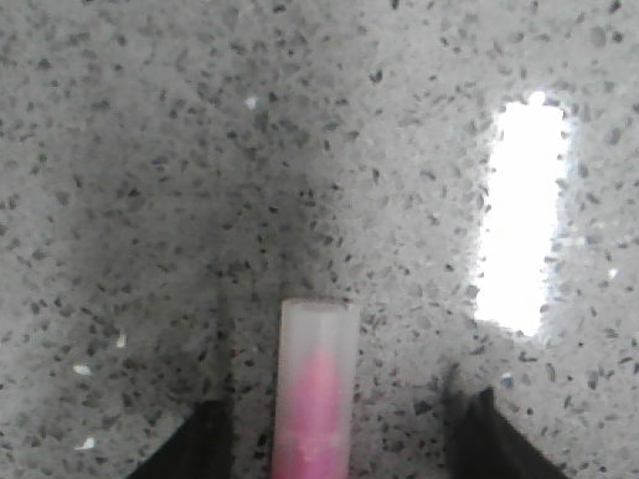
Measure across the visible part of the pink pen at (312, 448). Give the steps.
Actual size ≈ 1.5 cm
Edge pixels: (273, 446), (347, 451)
Apparent size = sqrt((347 - 273)^2 + (451 - 446)^2) = 74 px
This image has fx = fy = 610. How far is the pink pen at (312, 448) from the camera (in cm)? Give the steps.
Distance from the camera = focal length * actual size / apparent size = 610 * 1.5 / 74 = 12.4 cm
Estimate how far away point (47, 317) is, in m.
0.129
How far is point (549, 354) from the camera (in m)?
0.125
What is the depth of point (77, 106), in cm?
12.4
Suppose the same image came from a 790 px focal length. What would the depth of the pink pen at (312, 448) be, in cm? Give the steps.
Distance from the camera = focal length * actual size / apparent size = 790 * 1.5 / 74 = 16.0 cm
